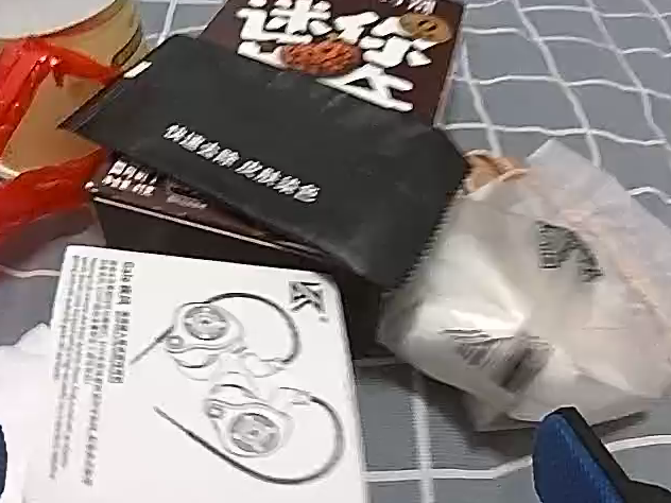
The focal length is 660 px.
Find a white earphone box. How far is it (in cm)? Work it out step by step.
Location: (207, 404)
Edges: (46, 414), (358, 417)
Size in pixels = sqrt((358 - 46)^2 + (417 - 414)^2) = 312 px
True size ≈ 6.7 cm
Distance from the camera = focal length * true size / size in pixels = 660 * 6.7 / 312 = 14.2 cm
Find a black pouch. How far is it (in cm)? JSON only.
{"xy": [281, 175], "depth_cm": 17.9}
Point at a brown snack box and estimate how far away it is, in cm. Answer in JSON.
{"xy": [357, 37], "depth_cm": 23.0}
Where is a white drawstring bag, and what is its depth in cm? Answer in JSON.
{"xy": [558, 313], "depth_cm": 16.7}
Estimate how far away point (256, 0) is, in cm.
24.7
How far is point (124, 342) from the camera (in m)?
0.143
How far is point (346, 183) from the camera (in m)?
0.177
